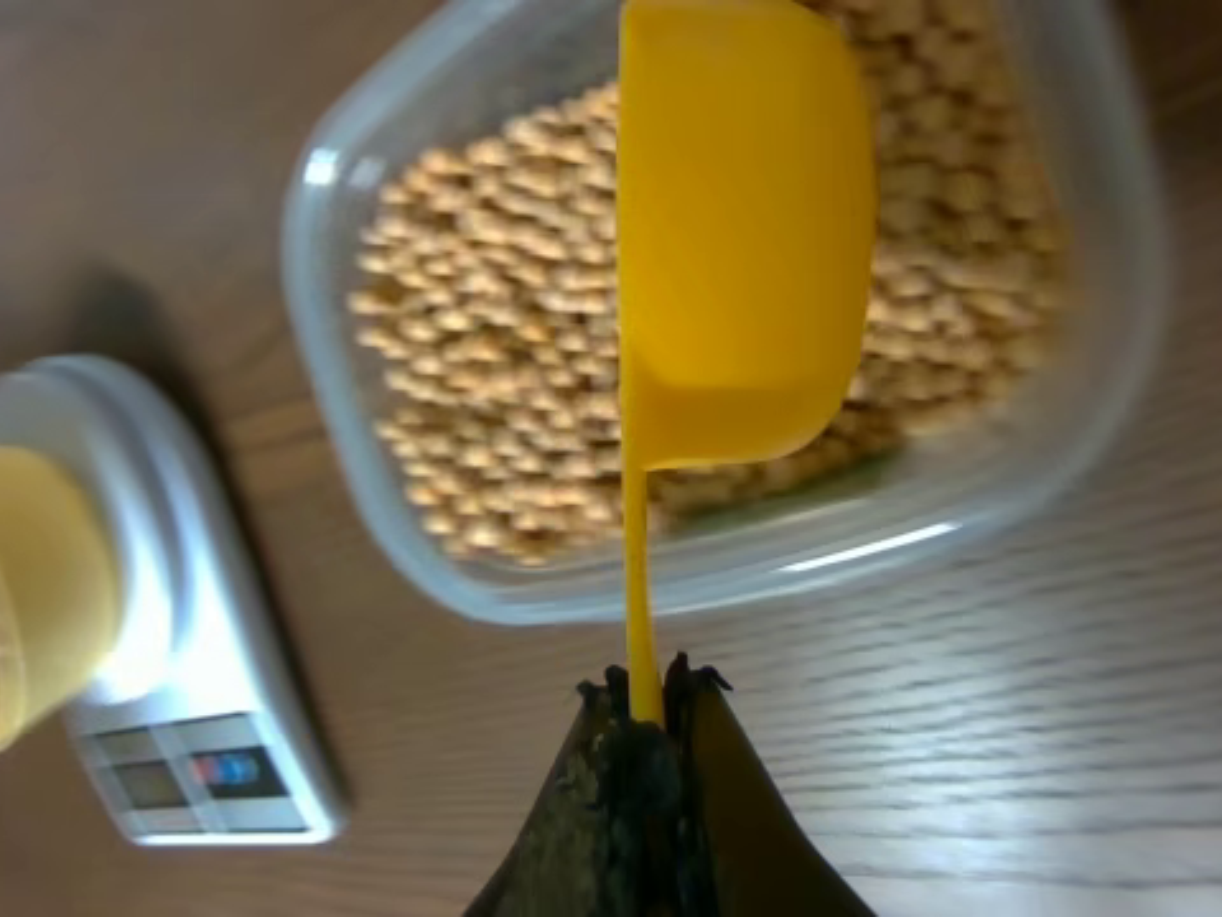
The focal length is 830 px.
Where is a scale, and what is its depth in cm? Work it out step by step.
Position in the image: (187, 722)
Edge pixels: (48, 360), (235, 844)
Span in pixels = √((235 - 48)² + (844 - 360)²) = 519 px
True span ≈ 21.4 cm
Depth = focal length × true span / span in pixels = 830 × 21.4 / 519 = 34.2 cm
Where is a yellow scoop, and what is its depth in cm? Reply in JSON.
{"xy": [747, 151], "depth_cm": 10.2}
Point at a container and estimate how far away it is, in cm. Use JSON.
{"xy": [502, 54], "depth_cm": 15.6}
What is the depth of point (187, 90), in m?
0.298
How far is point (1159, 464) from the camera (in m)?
0.173
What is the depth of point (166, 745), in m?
0.353
